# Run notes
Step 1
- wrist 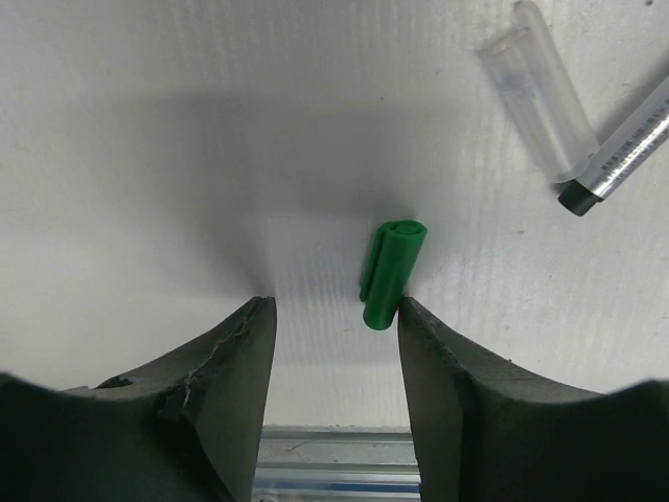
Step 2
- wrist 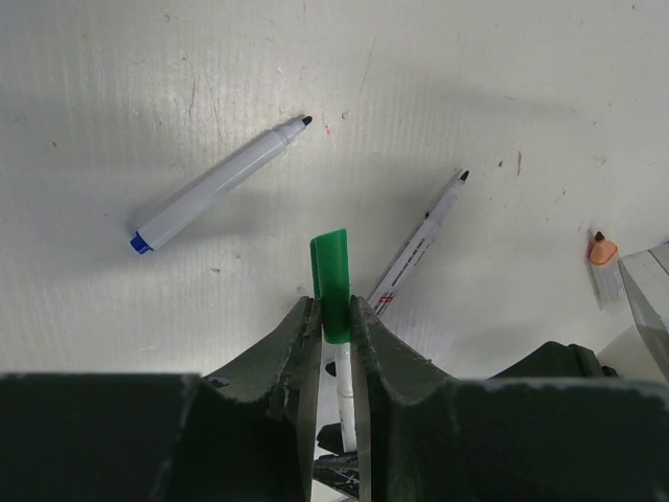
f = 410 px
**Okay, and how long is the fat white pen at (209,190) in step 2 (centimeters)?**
~8 cm

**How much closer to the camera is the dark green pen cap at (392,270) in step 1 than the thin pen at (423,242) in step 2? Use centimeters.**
9 cm

